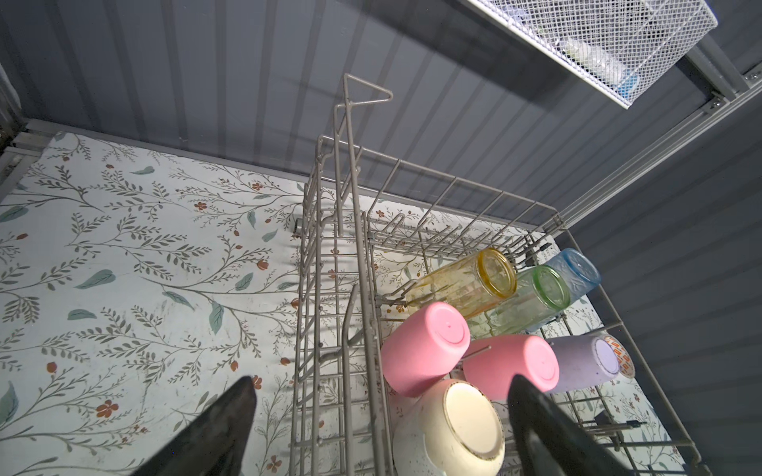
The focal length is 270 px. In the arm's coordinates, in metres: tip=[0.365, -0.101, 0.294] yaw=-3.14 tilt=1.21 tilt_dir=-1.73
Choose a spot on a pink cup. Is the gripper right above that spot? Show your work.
Pink cup: at (424, 348)
Going straight down, the gripper lands at: (278, 456)
Offset right in the picture: about 0.116 m
Offset up in the picture: about 0.080 m
Picture right, in the arm's axes = (cos(yaw), sin(yaw)) = (cos(-3.14), sin(-3.14)) = (-1.000, -0.002)
Picture up, in the arm's axes = (-sin(yaw), cos(yaw)) = (0.002, -1.000)
Move = offset right * picture right + offset up * picture up = 0.116 * (-1.000, -0.002) + 0.080 * (0.002, -1.000) = (-0.116, -0.080) m
Target = tip + move = (0.365, -0.101) + (-0.116, -0.080) = (0.249, -0.181) m
Length of the move = sqrt((-0.116)^2 + (-0.080)^2) = 0.141 m
Lined up (within 0.02 m)? 0.141 >= 0.02, so no
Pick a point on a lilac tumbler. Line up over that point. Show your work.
Lilac tumbler: at (588, 364)
Going straight down, the gripper lands at: (278, 456)
Offset right in the picture: about 0.383 m
Offset up in the picture: about 0.093 m
Picture right, in the arm's axes = (cos(yaw), sin(yaw)) = (cos(-3.14), sin(-3.14)) = (-1.000, -0.002)
Picture up, in the arm's axes = (-sin(yaw), cos(yaw)) = (0.002, -1.000)
Move = offset right * picture right + offset up * picture up = 0.383 * (-1.000, -0.002) + 0.093 * (0.002, -1.000) = (-0.383, -0.094) m
Target = tip + move = (0.365, -0.101) + (-0.383, -0.094) = (-0.018, -0.195) m
Length of the move = sqrt((-0.383)^2 + (-0.094)^2) = 0.394 m
Already lined up (within 0.02 m)? 0.394 >= 0.02, so no
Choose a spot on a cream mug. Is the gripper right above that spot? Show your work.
Cream mug: at (448, 433)
Going straight down, the gripper lands at: (278, 456)
Offset right in the picture: about 0.133 m
Offset up in the picture: about 0.010 m
Picture right, in the arm's axes = (cos(yaw), sin(yaw)) = (cos(-3.14), sin(-3.14)) = (-1.000, -0.002)
Picture up, in the arm's axes = (-sin(yaw), cos(yaw)) = (0.002, -1.000)
Move = offset right * picture right + offset up * picture up = 0.133 * (-1.000, -0.002) + 0.010 * (0.002, -1.000) = (-0.133, -0.010) m
Target = tip + move = (0.365, -0.101) + (-0.133, -0.010) = (0.232, -0.111) m
Length of the move = sqrt((-0.133)^2 + (-0.010)^2) = 0.133 m
Lined up (within 0.02 m)? 0.133 >= 0.02, so no
